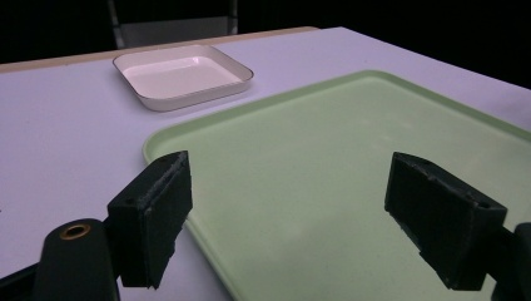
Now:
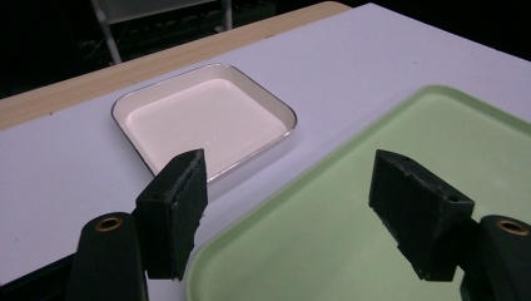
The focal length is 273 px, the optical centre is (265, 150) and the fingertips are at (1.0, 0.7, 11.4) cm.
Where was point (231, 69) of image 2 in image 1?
[211, 49]
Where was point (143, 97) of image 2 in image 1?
[139, 58]
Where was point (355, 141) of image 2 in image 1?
[295, 91]
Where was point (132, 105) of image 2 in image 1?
[130, 62]
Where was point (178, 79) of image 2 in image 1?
[169, 50]
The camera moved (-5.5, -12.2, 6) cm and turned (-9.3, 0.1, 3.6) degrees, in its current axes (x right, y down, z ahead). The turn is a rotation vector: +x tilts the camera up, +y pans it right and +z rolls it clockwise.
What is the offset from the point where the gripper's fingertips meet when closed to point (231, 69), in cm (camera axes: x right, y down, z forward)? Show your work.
Match in image 1: (211, 49)
Lens distortion: small
Corrected for the turn = (211, 49) rotated by (9.3, -0.1, -3.6) degrees = (198, -1)
Shift in y = -1 - 69 = -70 px
Pixels from centre = -1 - 150 = -151 px
Depth = (focal length * move down - pixels from centre * move ahead) / shift = (273 * (-12.2) - (-151) * 6) / (-70) = (-3330.6 - (-906)) / (-70) = -2424.6 / (-70) = 34.6 cm
Right of the camera = (x - centre x) * depth / focal length = (231 - 265) * 34.6 / 273 = -4.3 cm
Down from the camera = (y - centre y) * depth / focal length = (69 - 150) * 34.6 / 273 = -10.3 cm
Offset = (right, down, depth) - fingertips = (-4.3, -10.3, 34.6) - (1.0, 0.7, 11.4) = (-5.3, -11.0, 23.2) cm
Is that point where the fingertips would close? no
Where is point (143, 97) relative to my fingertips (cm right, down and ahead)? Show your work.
Match in image 1: (139, 58)
Lens distortion: small
Corrected for the turn = (139, 58) rotated by (9.3, -0.1, -3.6) degrees = (122, 14)
Shift in y = 14 - 97 = -83 px
Pixels from centre = 14 - 150 = -136 px
Depth = (focal length * move down - pixels from centre * move ahead) / shift = (273 * (-12.2) - (-136) * 6) / (-83) = (-3330.6 - (-816)) / (-83) = -2514.6 / (-83) = 30.3 cm
Right of the camera: about -13.6 cm
Down from the camera: about -6.0 cm
Offset = (right, down, depth) - fingertips = (-13.6, -6.0, 30.3) - (1.0, 0.7, 11.4) = (-14.6, -6.7, 18.9) cm
Is that point where the fingertips would close? no
